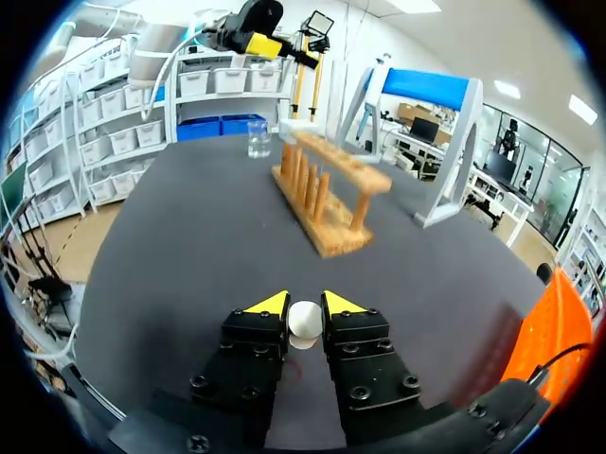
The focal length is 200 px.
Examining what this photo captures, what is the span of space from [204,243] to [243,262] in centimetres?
5.8

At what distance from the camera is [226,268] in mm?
187

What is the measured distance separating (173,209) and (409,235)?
14.03 inches

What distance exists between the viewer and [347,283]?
0.189 metres

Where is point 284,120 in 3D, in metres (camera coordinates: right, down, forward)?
(-0.079, -0.353, 0.634)

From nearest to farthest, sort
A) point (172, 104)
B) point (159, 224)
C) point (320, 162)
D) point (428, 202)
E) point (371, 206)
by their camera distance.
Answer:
point (159, 224) < point (428, 202) < point (371, 206) < point (320, 162) < point (172, 104)

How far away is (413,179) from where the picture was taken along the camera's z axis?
48.4 cm

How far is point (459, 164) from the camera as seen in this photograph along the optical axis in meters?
1.308

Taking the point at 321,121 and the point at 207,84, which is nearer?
the point at 207,84

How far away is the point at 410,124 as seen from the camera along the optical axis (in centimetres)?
276.3

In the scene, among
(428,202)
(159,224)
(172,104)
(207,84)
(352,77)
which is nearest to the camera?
(159,224)

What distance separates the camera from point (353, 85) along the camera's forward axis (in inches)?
92.25

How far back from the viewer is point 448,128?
3589mm

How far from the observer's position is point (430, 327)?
5.72 inches

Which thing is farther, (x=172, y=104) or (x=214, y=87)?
(x=214, y=87)

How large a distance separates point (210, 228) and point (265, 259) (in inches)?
3.57

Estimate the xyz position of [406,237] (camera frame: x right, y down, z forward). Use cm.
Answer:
(14.2, 2.3, 26.0)

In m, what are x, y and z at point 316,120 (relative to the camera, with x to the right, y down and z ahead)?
(0.130, -1.363, 2.458)

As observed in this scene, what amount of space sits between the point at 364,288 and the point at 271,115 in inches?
97.57

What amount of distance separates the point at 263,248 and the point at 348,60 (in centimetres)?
301.0

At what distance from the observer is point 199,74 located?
1.194 m

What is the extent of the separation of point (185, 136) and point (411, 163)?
3.009m

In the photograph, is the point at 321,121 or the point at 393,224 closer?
the point at 393,224
